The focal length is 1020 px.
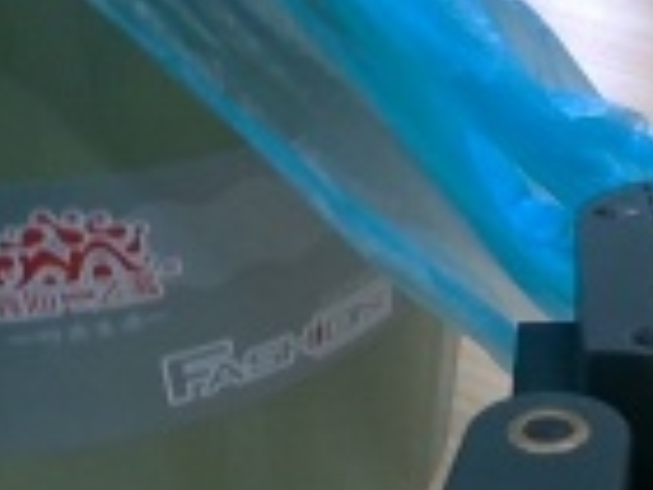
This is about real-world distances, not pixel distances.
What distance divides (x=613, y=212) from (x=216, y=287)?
0.274 feet

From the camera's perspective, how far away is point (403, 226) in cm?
14.6

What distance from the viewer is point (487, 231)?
5.32 inches

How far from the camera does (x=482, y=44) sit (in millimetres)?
121

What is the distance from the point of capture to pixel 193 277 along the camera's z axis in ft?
0.58

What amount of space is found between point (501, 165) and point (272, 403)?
8.8 centimetres

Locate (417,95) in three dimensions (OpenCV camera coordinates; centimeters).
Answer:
(1.1, -1.8, 12.3)

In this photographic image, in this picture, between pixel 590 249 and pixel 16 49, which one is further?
pixel 16 49

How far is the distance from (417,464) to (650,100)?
10.45 inches

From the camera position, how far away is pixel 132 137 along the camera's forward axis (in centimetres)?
15.9

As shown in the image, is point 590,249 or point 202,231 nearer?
point 590,249

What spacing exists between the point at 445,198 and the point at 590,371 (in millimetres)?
60

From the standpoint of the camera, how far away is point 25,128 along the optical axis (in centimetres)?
15.6

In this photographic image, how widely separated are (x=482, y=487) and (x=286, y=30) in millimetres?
65

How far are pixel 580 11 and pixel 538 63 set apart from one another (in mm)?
455

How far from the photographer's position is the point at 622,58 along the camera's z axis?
1.644 ft

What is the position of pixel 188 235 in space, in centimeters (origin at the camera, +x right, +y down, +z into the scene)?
(-2.0, -0.2, 17.2)

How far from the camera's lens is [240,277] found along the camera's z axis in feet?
0.59

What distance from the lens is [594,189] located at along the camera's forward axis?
0.13 metres

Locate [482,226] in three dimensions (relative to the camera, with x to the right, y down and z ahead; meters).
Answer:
(0.021, -0.002, 0.135)
